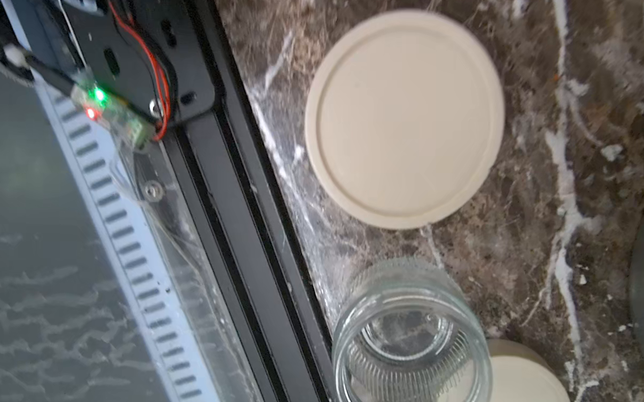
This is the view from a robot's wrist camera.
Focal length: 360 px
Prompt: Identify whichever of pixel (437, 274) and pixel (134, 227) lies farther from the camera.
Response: pixel (134, 227)

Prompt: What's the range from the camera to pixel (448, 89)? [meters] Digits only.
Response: 0.142

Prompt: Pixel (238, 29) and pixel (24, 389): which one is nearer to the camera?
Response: pixel (238, 29)

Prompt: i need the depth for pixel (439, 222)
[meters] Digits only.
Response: 0.219

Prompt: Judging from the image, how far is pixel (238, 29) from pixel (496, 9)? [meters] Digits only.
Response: 0.147

